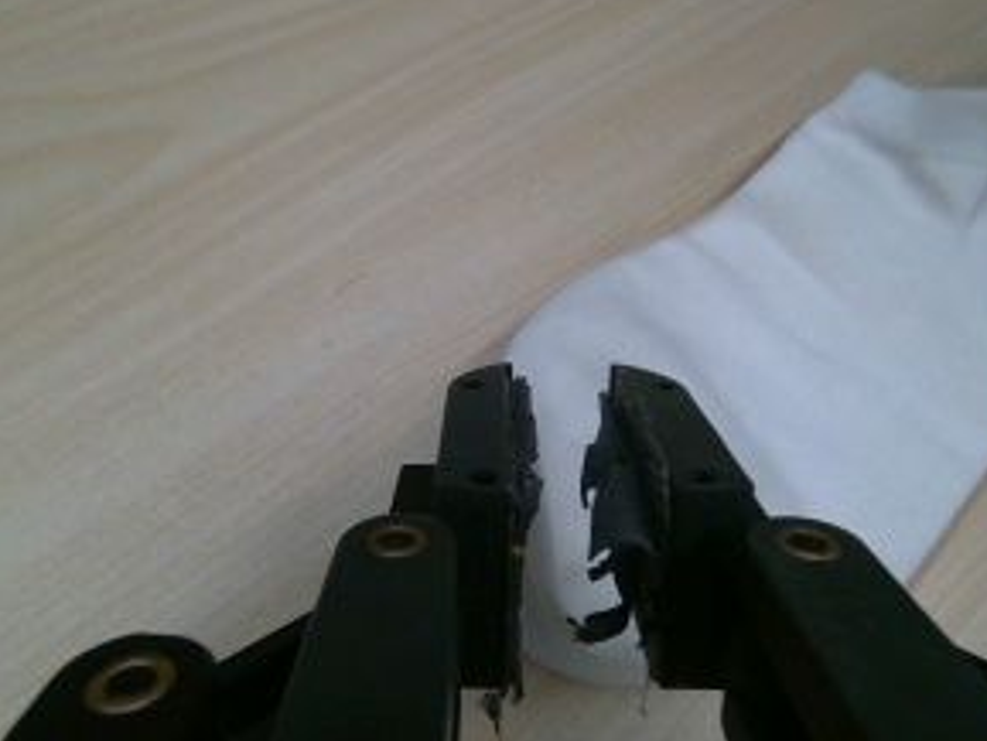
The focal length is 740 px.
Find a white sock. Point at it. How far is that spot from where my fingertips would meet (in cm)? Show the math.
Where the fingertips would meet: pixel (566, 435), depth ~ 11.2 cm
White sock: pixel (899, 291), depth ~ 17.0 cm
Forward = object depth - fingertip depth = 17.0 - 11.2 = 5.8 cm
Right of the fingertips ~ 8.3 cm
Down from the fingertips ~ -3.0 cm
Straight-line distance = sqrt(forward**2 + right**2 + down**2) = sqrt(5.8**2 + 8.3**2 + (-3.0)**2) = 10.6 cm
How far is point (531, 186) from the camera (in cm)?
17.8
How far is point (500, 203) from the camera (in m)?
0.174
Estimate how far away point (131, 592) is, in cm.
12.1
